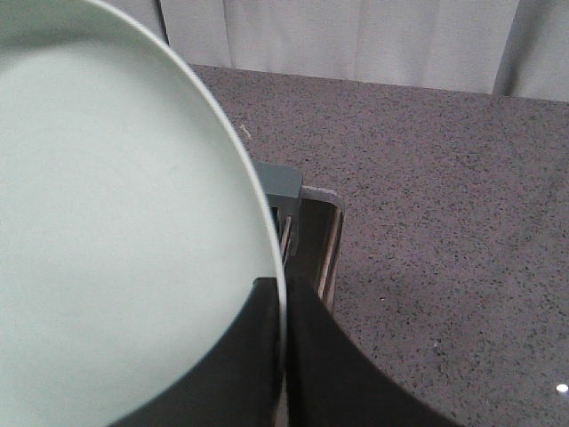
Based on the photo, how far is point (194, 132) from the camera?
13.7 cm

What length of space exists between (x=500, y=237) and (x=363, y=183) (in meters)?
0.12

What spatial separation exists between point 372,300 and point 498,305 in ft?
0.30

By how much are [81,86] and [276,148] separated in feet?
0.97

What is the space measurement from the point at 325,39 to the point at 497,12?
0.17m

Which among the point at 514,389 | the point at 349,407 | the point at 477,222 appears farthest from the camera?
the point at 477,222

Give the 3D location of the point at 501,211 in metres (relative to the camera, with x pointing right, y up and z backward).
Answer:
(0.188, -0.014, -0.373)

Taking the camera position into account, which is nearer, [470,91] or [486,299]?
[486,299]

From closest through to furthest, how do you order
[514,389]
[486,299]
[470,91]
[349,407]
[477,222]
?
[349,407]
[514,389]
[486,299]
[477,222]
[470,91]

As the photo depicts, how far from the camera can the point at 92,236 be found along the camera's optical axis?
0.15 m

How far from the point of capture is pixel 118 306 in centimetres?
15.0

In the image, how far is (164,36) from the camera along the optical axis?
450 mm

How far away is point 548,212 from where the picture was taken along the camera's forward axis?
0.37m

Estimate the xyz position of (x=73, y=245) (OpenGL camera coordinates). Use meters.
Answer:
(-0.072, -0.018, -0.153)

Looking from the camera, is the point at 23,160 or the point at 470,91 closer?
the point at 23,160

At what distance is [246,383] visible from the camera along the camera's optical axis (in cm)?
6.8

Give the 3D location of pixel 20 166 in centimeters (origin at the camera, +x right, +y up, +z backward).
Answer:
(-9.0, 1.0, -15.3)

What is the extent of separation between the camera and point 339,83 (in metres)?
0.50

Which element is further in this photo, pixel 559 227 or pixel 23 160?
pixel 559 227

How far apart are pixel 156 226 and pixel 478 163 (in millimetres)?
351

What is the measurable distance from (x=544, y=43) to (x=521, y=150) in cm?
10.9

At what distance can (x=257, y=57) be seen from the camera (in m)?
0.51

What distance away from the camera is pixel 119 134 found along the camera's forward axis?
0.15 meters
